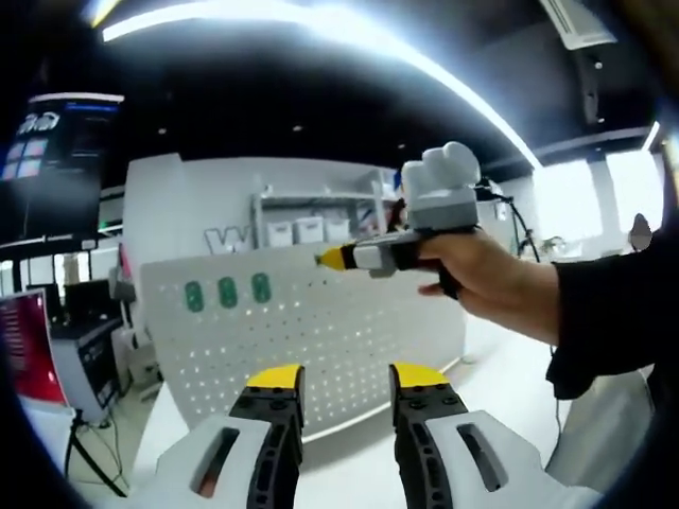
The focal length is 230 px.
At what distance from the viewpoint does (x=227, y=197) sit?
2477 millimetres

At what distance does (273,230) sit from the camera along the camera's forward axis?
7.026ft

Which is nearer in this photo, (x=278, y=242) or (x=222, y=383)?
(x=222, y=383)

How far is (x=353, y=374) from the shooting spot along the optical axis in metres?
0.386

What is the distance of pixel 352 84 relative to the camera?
1796 millimetres

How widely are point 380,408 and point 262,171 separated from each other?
2.939 metres

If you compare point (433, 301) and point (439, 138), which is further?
point (439, 138)

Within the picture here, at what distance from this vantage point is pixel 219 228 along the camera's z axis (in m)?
2.429

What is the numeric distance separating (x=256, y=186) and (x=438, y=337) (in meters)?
2.176

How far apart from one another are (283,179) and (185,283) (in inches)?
111.96

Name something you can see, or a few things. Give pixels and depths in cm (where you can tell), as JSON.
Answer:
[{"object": "red-screened laptop", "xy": [28, 356]}, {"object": "white perforated mounting plate", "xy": [318, 339], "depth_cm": 35.6}, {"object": "white tabletop", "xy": [499, 371], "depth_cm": 42.8}, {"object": "dark wall monitor", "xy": [53, 159]}]

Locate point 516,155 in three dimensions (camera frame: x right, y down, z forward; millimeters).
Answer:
(3730, -2245, 3409)

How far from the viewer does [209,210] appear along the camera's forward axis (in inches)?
92.98

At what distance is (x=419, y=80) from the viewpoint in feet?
5.799

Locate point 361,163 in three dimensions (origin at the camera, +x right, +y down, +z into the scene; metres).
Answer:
(0.287, -1.530, 3.386)

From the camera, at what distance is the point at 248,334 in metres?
0.301

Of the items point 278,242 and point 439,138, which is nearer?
point 278,242

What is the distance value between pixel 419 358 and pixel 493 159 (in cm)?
496.7
